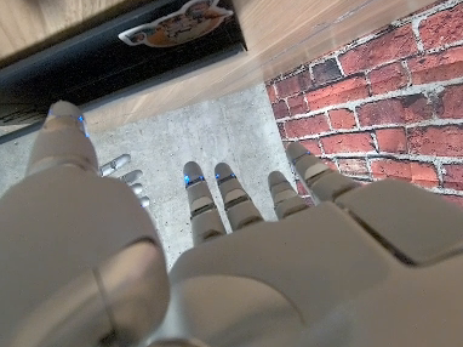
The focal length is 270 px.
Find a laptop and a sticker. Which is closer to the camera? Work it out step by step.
Laptop: at (78, 64), depth ≈ 20.6 cm
Sticker: at (177, 21), depth ≈ 18.4 cm
Depths: 18.4 < 20.6
Answer: sticker
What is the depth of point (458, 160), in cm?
54.5
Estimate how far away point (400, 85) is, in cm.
61.4
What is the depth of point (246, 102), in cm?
106.2
